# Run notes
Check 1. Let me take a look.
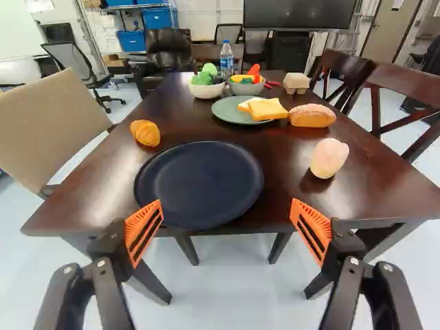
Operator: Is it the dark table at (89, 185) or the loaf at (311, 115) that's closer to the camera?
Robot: the dark table
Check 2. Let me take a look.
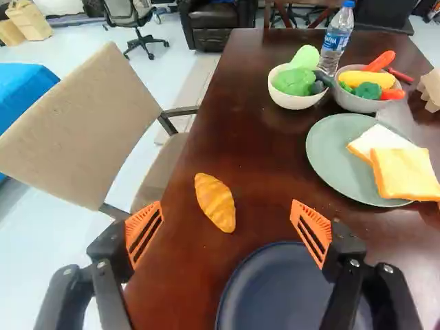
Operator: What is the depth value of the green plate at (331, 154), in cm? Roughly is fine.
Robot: 39 cm
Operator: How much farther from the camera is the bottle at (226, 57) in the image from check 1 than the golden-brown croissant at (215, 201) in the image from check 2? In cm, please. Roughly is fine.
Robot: 44 cm
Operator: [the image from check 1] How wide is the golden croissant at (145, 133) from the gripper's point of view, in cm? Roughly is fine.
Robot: 7 cm
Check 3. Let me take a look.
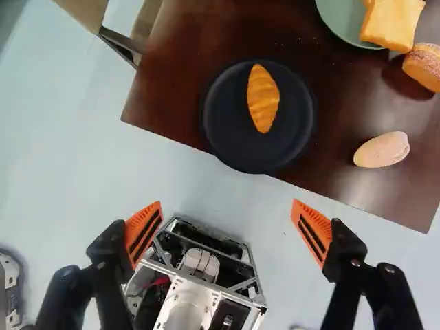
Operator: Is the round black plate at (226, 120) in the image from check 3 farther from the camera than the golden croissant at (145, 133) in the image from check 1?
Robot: no
